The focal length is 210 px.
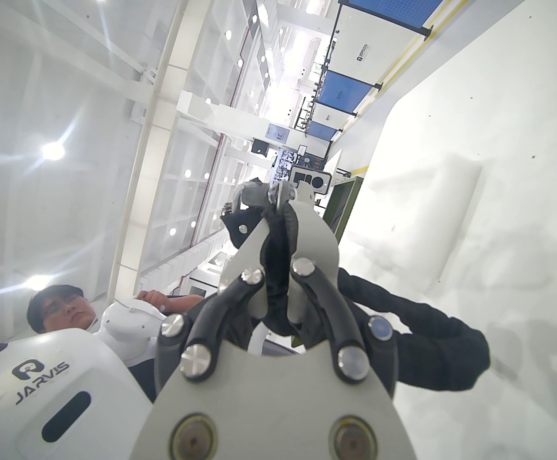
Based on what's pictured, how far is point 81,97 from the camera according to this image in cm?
264.5

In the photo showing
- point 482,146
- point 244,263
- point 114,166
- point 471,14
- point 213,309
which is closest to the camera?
point 213,309

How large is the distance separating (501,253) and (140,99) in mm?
4614

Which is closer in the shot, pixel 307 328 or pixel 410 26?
pixel 307 328

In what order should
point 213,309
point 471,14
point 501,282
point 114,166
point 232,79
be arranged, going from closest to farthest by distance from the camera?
1. point 213,309
2. point 501,282
3. point 471,14
4. point 114,166
5. point 232,79

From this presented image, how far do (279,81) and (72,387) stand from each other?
6.943m

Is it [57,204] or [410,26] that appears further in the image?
[57,204]

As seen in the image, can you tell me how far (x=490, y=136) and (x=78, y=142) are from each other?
13.716ft

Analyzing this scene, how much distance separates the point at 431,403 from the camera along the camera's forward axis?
20.7 cm

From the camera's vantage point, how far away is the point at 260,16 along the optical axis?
15.706 ft

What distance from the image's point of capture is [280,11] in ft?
16.135

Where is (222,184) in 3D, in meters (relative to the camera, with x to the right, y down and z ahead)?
(-1.554, -1.073, 5.869)

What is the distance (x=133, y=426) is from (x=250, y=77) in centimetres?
670.3

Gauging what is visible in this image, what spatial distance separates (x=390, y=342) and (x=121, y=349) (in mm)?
552

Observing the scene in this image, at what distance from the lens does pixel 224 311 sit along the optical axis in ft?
0.239

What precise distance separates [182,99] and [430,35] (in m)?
3.670

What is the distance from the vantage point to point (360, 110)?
4.035 m

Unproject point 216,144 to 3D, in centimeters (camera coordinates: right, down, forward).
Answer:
(-160.4, -205.9, 545.2)

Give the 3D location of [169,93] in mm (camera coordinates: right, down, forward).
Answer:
(-1918, -2293, 3565)

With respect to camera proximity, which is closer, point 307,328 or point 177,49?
point 307,328

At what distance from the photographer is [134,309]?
43.5 cm

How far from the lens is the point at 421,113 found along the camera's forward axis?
431 millimetres

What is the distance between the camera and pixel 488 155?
0.243m
